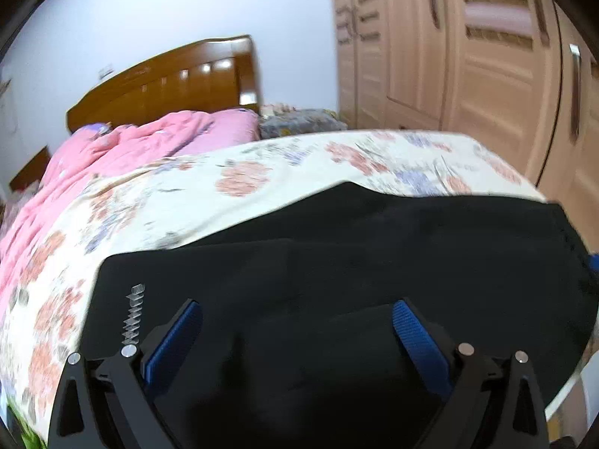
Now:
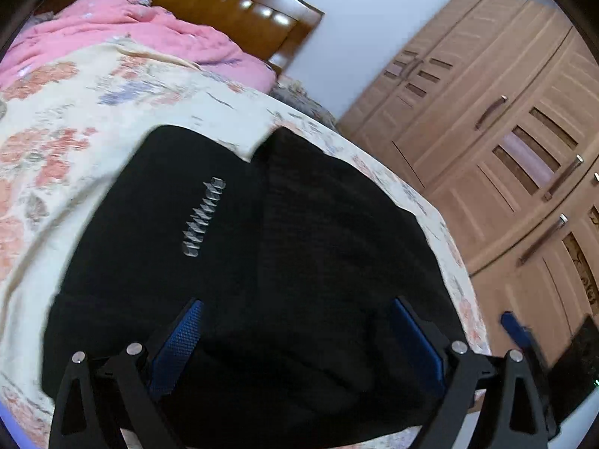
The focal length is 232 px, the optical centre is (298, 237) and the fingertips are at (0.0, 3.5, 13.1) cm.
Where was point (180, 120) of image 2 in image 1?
[136, 235]
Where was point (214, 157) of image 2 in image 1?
[135, 267]
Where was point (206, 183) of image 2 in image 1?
[128, 295]
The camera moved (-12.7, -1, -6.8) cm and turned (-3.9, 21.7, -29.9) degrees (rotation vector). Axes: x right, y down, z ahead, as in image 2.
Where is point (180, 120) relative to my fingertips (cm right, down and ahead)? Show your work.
Match in image 1: (136, 235)
Lens distortion: too large to triangulate
Depth: about 23.7 cm
Right of the camera: about -14.9 cm
Down from the camera: about -14.7 cm
From the fingertips = (right, down, depth) - fingertips = (-14.9, -14.7, 23.7) - (0.0, 3.5, 13.1) = (-14.9, -18.2, 10.6) cm
Is that point where the fingertips would close? no
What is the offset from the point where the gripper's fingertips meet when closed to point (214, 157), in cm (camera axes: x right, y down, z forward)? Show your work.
Match in image 1: (135, 267)
Lens distortion: too large to triangulate
Depth: about 17.1 cm
Right of the camera: about -6.9 cm
Down from the camera: about -6.5 cm
From the fingertips = (right, down, depth) - fingertips = (-6.9, -6.5, 17.1) - (0.0, 3.5, 13.1) = (-6.9, -10.0, 4.0) cm
Is that point where the fingertips would close? no
